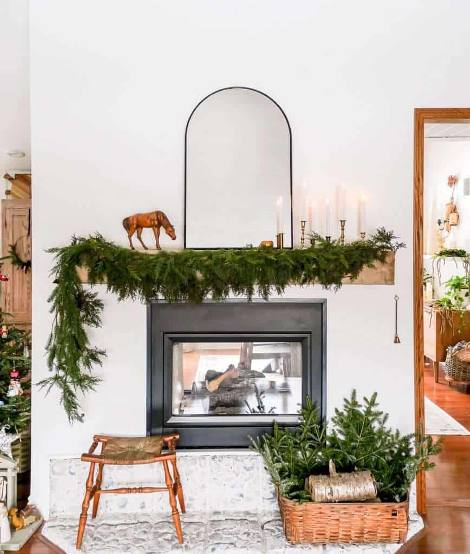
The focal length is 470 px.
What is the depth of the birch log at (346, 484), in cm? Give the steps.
Edge pixels: (306, 482), (375, 482)
True size ≈ 32.0 cm
Apparent size = 375 - 306 = 69 px
Distance from the camera = focal length * true size / apparent size = 470 * 32.0 / 69 = 218.0 cm
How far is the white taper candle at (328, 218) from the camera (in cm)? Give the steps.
Edge pixels: (326, 200), (328, 237)
True size ≈ 20.3 cm
Apparent size = sqrt((328 - 326)^2 + (237 - 200)^2) = 37 px
Distance from the camera = focal length * true size / apparent size = 470 * 20.3 / 37 = 257.9 cm
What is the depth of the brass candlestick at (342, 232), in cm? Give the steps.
Edge pixels: (342, 219), (342, 244)
True size ≈ 12.8 cm
Apparent size = 244 - 219 = 25 px
Distance from the camera = focal length * true size / apparent size = 470 * 12.8 / 25 = 240.6 cm
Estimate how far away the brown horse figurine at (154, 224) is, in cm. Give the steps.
Edge pixels: (123, 228), (174, 228)
True size ≈ 26.2 cm
Apparent size = 174 - 123 = 51 px
Distance from the camera = focal length * true size / apparent size = 470 * 26.2 / 51 = 241.5 cm
